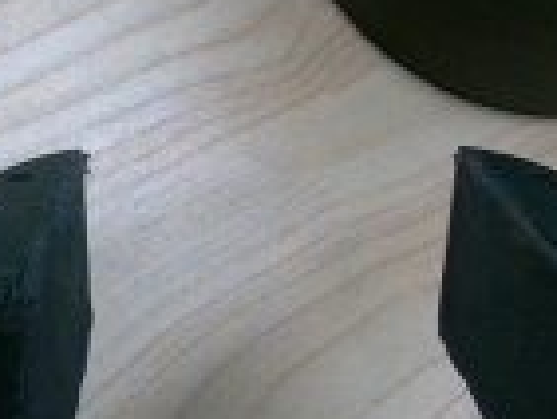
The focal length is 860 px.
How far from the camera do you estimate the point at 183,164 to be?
0.145m

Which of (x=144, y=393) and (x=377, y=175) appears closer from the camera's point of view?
(x=144, y=393)

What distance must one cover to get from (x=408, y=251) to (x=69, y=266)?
67 millimetres

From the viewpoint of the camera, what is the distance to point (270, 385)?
0.130 meters

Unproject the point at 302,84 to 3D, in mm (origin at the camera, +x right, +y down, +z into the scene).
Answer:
(4, -22, 157)

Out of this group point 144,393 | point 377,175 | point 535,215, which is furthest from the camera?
point 377,175

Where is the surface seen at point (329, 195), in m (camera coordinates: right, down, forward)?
(0.008, -0.002, 0.147)

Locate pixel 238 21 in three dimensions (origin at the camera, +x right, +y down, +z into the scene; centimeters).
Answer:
(-0.8, -3.5, 16.2)

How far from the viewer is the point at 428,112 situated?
159mm

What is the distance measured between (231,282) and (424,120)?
49mm

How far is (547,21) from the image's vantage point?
13.9cm

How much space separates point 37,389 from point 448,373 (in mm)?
76

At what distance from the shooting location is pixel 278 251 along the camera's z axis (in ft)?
0.461

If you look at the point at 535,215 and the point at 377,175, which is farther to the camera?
the point at 377,175

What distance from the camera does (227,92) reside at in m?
0.154

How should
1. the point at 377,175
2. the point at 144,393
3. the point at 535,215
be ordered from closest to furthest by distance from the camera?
1. the point at 535,215
2. the point at 144,393
3. the point at 377,175

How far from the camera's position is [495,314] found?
9.8cm

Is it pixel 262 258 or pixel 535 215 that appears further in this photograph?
pixel 262 258

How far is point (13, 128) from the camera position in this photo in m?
0.143

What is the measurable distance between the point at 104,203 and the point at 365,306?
0.045 metres

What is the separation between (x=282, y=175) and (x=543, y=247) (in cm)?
6.6

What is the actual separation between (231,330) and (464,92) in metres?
0.062

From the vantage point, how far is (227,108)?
152 mm
